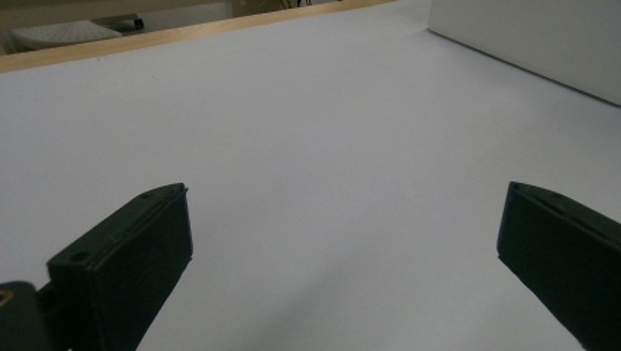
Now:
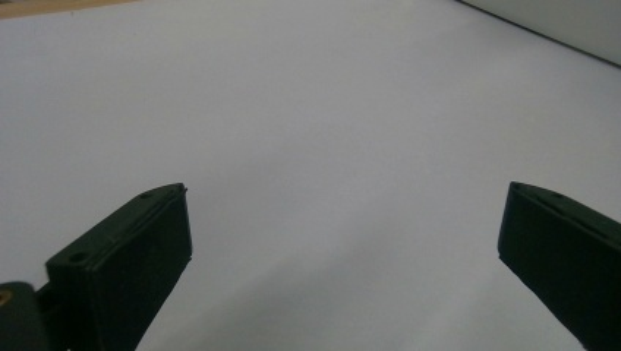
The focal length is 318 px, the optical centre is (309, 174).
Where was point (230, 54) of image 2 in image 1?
[237, 93]
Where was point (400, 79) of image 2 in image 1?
[389, 112]
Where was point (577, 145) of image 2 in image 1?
[548, 169]
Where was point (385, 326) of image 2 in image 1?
[372, 330]
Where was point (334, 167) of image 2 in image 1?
[329, 193]
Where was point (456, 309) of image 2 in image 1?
[433, 315]
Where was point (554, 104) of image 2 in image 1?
[529, 132]
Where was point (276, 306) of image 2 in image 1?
[278, 313]
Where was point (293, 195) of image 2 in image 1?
[293, 218]
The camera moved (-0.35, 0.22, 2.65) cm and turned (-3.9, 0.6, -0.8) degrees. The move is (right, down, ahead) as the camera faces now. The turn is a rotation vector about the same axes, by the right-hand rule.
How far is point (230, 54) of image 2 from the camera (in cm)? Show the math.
Match in image 1: (237, 93)
Lens distortion: small
Without the rotation = (237, 93) rotated by (3.9, -0.6, 0.8) degrees = (233, 68)
Disparity in y = 68 - 54 = 14 px
Pixels from centre = 68 - 174 = -106 px
Depth = (focal length × move down - pixels from centre × move ahead) / disparity = (318 × 0.22 - (-106) × 2.65) / 14 = (69.96 - (-280.9)) / 14 = 350.86 / 14 = 25.1 cm
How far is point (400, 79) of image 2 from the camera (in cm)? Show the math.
Match in image 1: (389, 112)
Lens distortion: small
Without the rotation = (389, 112) rotated by (3.9, -0.6, 0.8) degrees = (388, 91)
Disparity in x = 388 - 400 = -12 px
Pixels from centre = 388 - 309 = 79 px
Depth = (focal length × move right - pixels from centre × move ahead) / disparity = (318 × (-0.35) - 79 × 2.65) / (-12) = (-111.3 - 209.35) / (-12) = -320.65 / (-12) = 26.7 cm
